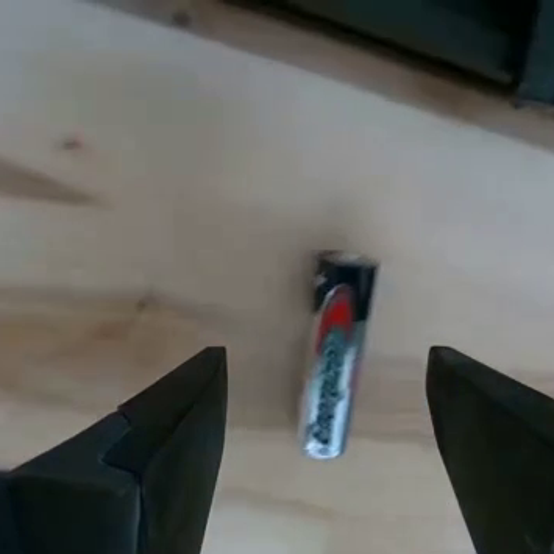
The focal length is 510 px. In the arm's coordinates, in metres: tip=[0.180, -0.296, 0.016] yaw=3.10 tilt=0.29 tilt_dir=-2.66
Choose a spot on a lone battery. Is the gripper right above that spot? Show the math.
Lone battery: at (333, 355)
Where the gripper would land: (311, 352)
Offset right in the picture ≈ 0.005 m
Offset up in the picture ≈ -0.001 m
Picture right, in the arm's axes = (cos(yaw), sin(yaw)) = (cos(3.10), sin(3.10)) = (-0.999, 0.042)
Picture up, in the arm's axes = (-sin(yaw), cos(yaw)) = (-0.042, -0.999)
Move = offset right × picture right + offset up × picture up = 0.005 × (-0.999, 0.042) + (-0.001) × (-0.042, -0.999) = (-0.005, 0.001) m
Goal = tip + move = (0.180, -0.296) + (-0.005, 0.001) = (0.175, -0.295) m
Distance to move = √((-0.005)² + 0.001²) = 0.005 m
Lined up (within 0.02 m)? 0.005 < 0.02, so yes
